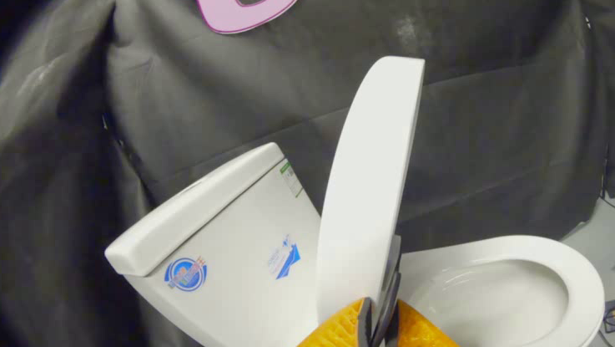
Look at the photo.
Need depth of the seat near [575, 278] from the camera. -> From the viewpoint of this photo, the seat near [575, 278] is 21.6 cm away.
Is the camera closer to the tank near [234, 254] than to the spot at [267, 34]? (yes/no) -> Yes
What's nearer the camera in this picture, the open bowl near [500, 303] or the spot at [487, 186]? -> In this photo, of the open bowl near [500, 303] and the spot at [487, 186], the one closer to the camera is the open bowl near [500, 303].
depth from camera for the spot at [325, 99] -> The distance between the lens and the spot at [325, 99] is 61.9 cm.
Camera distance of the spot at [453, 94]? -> Seen from the camera, the spot at [453, 94] lies at a depth of 58.2 cm.
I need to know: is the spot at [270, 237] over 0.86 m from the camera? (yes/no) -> No
